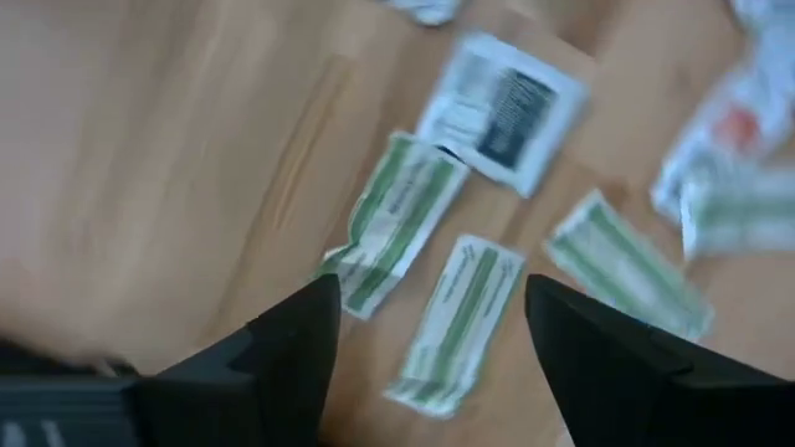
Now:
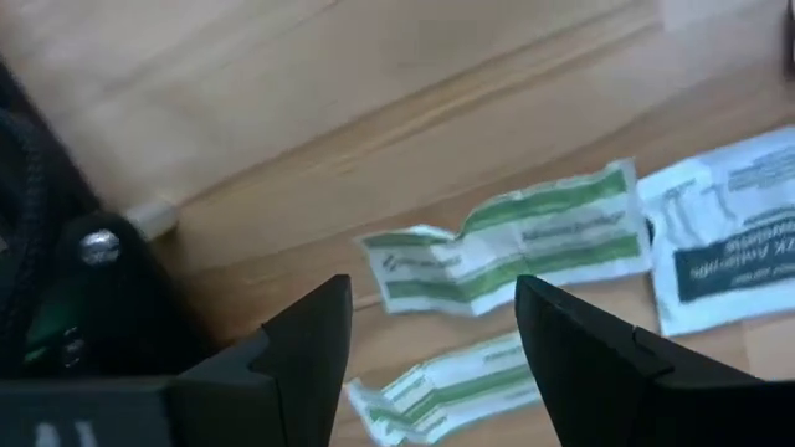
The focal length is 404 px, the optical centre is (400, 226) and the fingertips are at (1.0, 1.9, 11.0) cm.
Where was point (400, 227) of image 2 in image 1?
[319, 262]
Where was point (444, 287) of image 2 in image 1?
[372, 276]
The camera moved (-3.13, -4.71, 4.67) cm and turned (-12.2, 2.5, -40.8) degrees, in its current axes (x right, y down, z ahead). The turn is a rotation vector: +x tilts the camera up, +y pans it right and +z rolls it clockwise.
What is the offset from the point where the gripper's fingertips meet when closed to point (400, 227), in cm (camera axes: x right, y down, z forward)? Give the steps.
Match in image 1: (319, 262)
Lens distortion: small
Corrected for the turn = (319, 262) rotated by (12.2, -2.5, 40.8) degrees = (326, 113)
Disparity in y = 113 - 227 = -114 px
Pixels from centre = 113 - 226 = -113 px
Depth = (focal length * move down - pixels from centre * move ahead) / disparity = (404 * (-4.71) - (-113) * 4.67) / (-114) = (-1902.84 - (-527.71)) / (-114) = -1375.13 / (-114) = 12.1 cm
Right of the camera = (x - centre x) * depth / focal length = (400 - 400) * 12.1 / 404 = 0.0 cm
Down from the camera = (y - centre y) * depth / focal length = (227 - 226) * 12.1 / 404 = 0.0 cm
Offset = (right, down, depth) - fingertips = (0.0, 0.0, 12.1) - (1.0, 1.9, 11.0) = (-1.0, -1.9, 1.1) cm
Between the fingers? no
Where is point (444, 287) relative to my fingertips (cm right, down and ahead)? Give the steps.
Match in image 1: (372, 276)
Lens distortion: small
Corrected for the turn = (372, 276) rotated by (12.2, -2.5, 40.8) degrees = (359, 160)
Disparity in y = 160 - 287 = -127 px
Pixels from centre = 160 - 226 = -66 px
Depth = (focal length * move down - pixels from centre * move ahead) / disparity = (404 * (-4.71) - (-66) * 4.67) / (-127) = (-1902.84 - (-308.22)) / (-127) = -1594.62 / (-127) = 12.6 cm
Right of the camera = (x - centre x) * depth / focal length = (444 - 400) * 12.6 / 404 = 1.4 cm
Down from the camera = (y - centre y) * depth / focal length = (287 - 226) * 12.6 / 404 = 1.9 cm
Offset = (right, down, depth) - fingertips = (1.4, 1.9, 12.6) - (1.0, 1.9, 11.0) = (0.4, 0.0, 1.6) cm
Between the fingers? maybe
